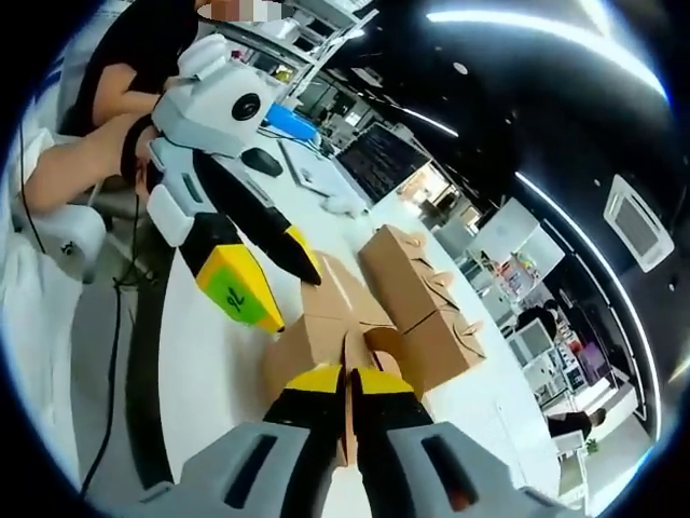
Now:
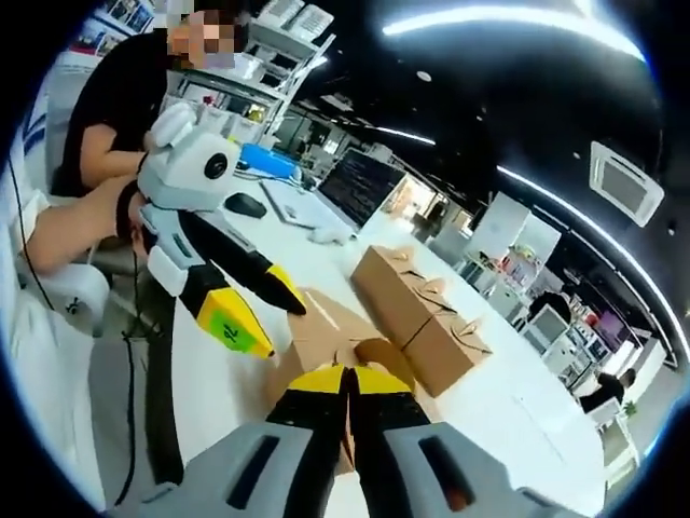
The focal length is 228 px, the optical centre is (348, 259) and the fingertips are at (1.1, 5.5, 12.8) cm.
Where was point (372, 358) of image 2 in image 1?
[381, 347]
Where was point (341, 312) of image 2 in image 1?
[357, 290]
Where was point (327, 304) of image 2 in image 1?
[344, 279]
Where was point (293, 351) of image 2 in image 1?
[302, 326]
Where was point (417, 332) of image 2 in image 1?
[419, 323]
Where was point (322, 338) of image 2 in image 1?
[334, 316]
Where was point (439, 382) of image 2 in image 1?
[433, 378]
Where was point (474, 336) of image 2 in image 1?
[473, 338]
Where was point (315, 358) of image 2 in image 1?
[323, 339]
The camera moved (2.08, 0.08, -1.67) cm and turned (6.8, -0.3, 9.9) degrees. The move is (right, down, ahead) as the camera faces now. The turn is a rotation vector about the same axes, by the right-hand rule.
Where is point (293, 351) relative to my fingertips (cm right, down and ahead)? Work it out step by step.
In image 1: (302, 326)
Lens distortion: too large to triangulate
Estimated depth: about 14.5 cm
Right of the camera: about -3.8 cm
Down from the camera: about 6.3 cm
Offset = (right, down, depth) - fingertips = (-3.8, 6.3, 14.5) - (1.1, 5.5, 12.8) = (-4.9, 0.8, 1.7) cm
Between the fingers? no
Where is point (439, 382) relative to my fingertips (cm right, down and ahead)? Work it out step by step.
In image 1: (433, 378)
Lens distortion: too large to triangulate
Estimated depth: about 26.5 cm
Right of the camera: about 12.6 cm
Down from the camera: about 17.1 cm
Offset = (right, down, depth) - fingertips = (12.6, 17.1, 26.5) - (1.1, 5.5, 12.8) = (11.5, 11.6, 13.7) cm
Between the fingers? no
